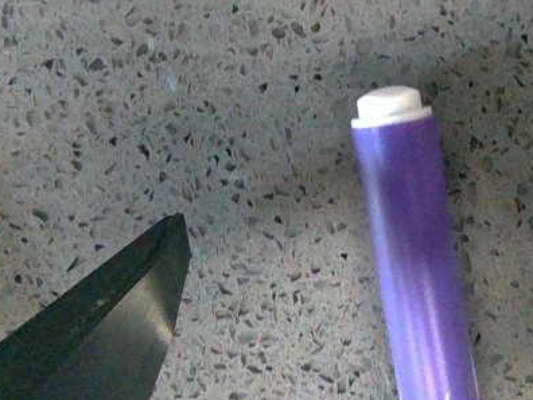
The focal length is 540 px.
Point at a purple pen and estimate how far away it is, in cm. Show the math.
Location: (415, 265)
Edges: (377, 273), (458, 259)
Span in the image = √((458 - 377)² + (273 - 259)²) = 82 px
Real span ≈ 1.5 cm
Depth = focal length · real span / span in the image = 540 · 1.5 / 82 = 9.9 cm
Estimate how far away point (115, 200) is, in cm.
11.5
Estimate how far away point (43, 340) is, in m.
0.067
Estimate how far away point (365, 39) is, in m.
0.109
